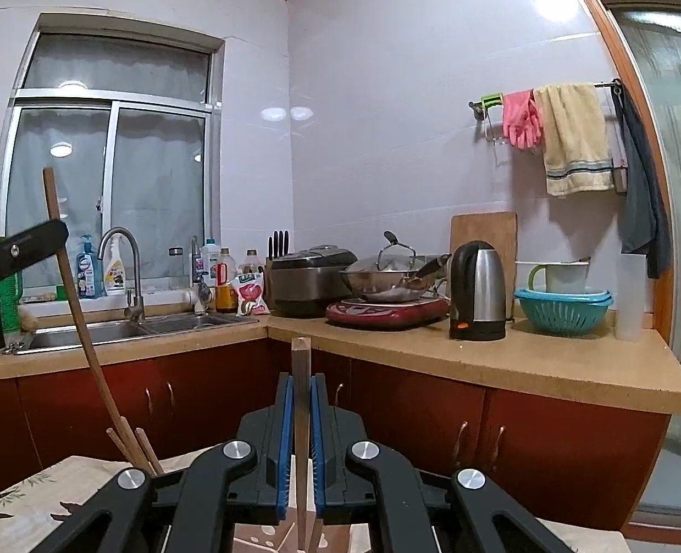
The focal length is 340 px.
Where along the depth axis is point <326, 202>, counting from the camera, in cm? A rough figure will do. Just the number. 168
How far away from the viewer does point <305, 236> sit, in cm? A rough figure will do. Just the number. 180
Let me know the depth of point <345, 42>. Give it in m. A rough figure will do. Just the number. 1.51
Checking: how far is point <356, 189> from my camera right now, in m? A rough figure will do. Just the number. 1.53
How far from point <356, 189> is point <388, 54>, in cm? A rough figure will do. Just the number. 69
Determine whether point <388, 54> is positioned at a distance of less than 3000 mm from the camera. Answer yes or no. yes
